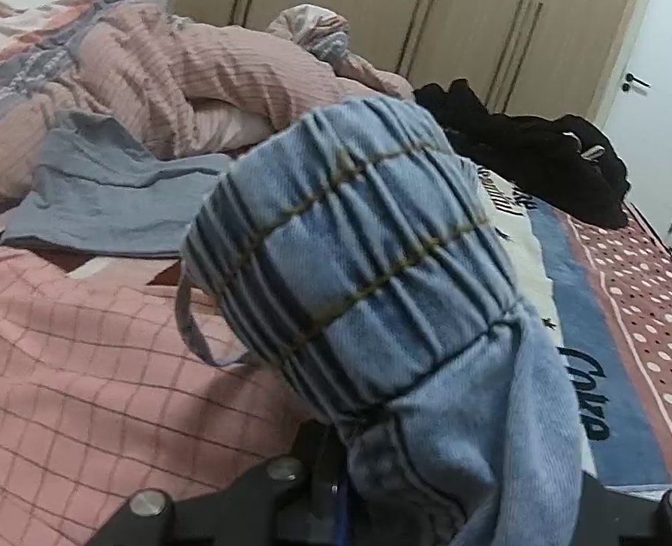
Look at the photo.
Find out if the surface at <230, 162> is farther than 1000 millimetres from the camera Answer: Nope.
What's the range from the camera to the surface at <454, 33>? Use a full sentence. Answer: From the lens, the surface at <454, 33> is about 1762 millimetres away.
the depth at the surface at <131, 332>? Use a full sentence. Answer: By my estimate, the surface at <131, 332> is 191 millimetres from the camera.
The surface at <350, 67> or the surface at <368, 389>, farther from camera? Use a full sentence. Answer: Comparing the surface at <350, 67> with the surface at <368, 389>, the object at greater depth is the surface at <350, 67>.
Camera-to-surface at <539, 2> range? Use a full sentence. Answer: The surface at <539, 2> lies at roughly 1604 millimetres from the camera.
For the log: distance between the surface at <350, 67> and the surface at <454, 33>? Use a full sentence. Answer: The estimated distance from the surface at <454, 33> to the surface at <350, 67> is 1024 millimetres.
